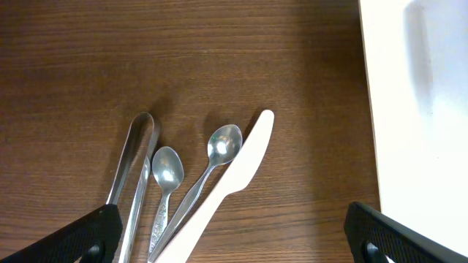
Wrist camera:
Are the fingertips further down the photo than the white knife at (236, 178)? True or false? True.
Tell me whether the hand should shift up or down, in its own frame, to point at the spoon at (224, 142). Down.
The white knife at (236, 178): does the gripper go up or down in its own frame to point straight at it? Down.
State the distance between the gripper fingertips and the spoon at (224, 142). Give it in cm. 10.5 cm.
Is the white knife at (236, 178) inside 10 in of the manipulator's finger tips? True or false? True.
